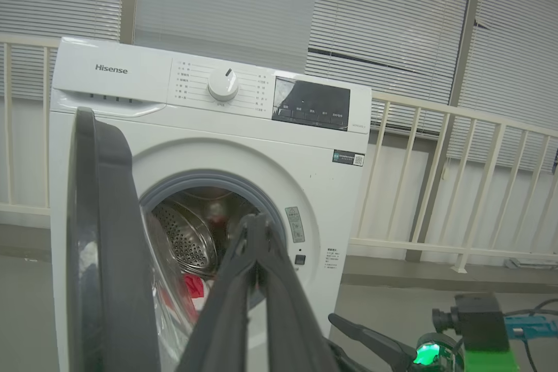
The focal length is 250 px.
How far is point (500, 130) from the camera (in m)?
1.441
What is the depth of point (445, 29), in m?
1.444
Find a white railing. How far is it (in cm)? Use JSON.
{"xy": [465, 251], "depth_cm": 160.3}
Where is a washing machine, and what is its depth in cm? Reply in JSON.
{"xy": [215, 140], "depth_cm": 47.2}
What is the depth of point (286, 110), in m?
0.472
